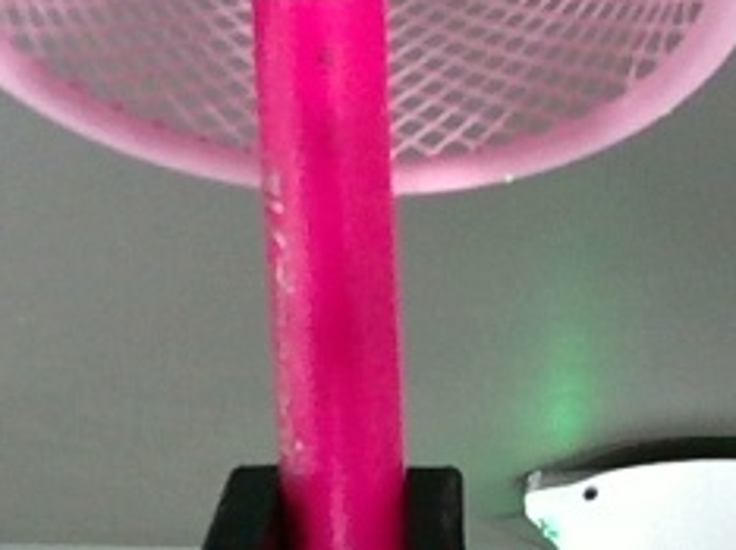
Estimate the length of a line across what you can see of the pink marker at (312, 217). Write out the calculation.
Physical size ≈ 1.4 cm
Edges: (265, 219), (394, 214)
Apparent size = sqrt((394 - 265)^2 + (219 - 214)^2) = 129 px
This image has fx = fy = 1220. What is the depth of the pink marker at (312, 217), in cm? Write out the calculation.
Depth = focal length * physical size / apparent size = 1220 * 1.4 / 129 = 13.2 cm
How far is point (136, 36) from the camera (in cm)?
15.6
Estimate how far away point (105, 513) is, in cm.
74.8
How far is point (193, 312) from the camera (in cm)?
45.9
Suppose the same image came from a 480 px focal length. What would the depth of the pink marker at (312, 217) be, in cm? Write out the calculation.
Depth = focal length * physical size / apparent size = 480 * 1.4 / 129 = 5.2 cm
